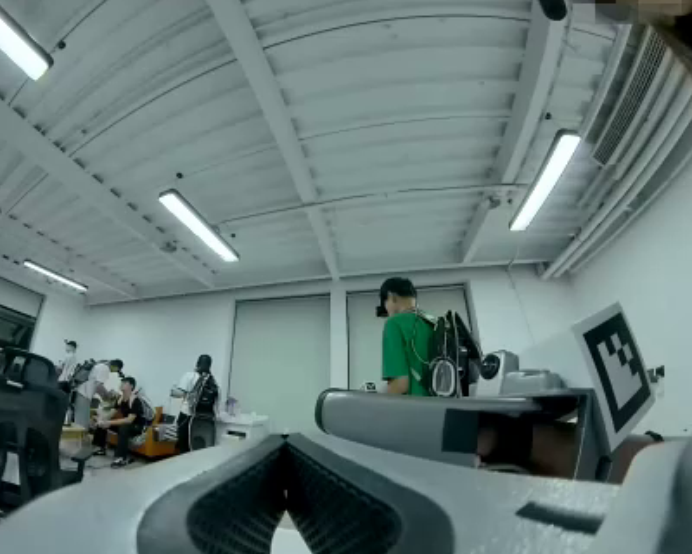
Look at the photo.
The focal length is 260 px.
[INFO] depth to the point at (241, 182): 2.298 m
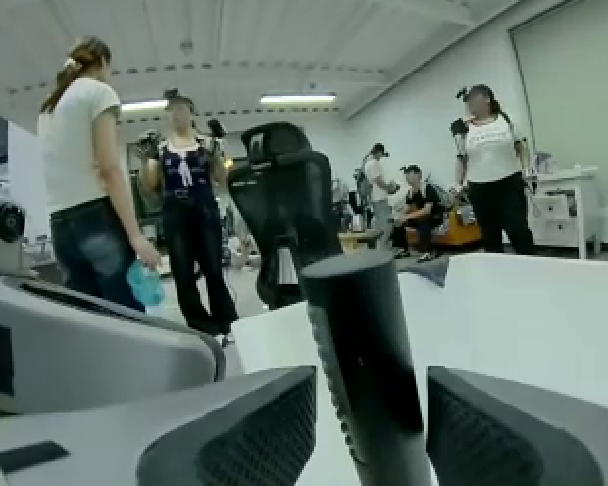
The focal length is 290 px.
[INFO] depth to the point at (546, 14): 1.975 m
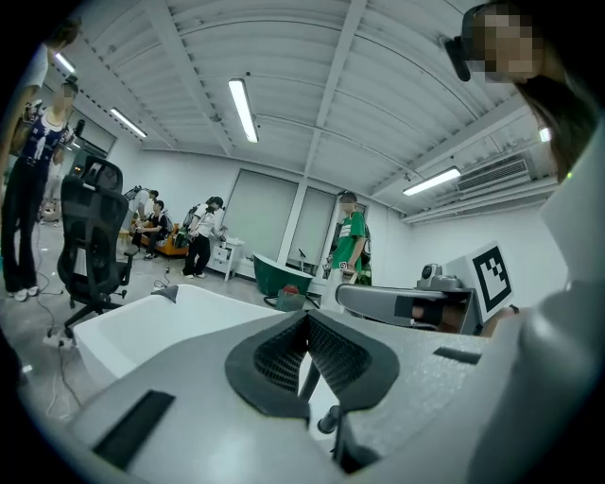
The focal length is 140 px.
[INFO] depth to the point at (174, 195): 2.994 m
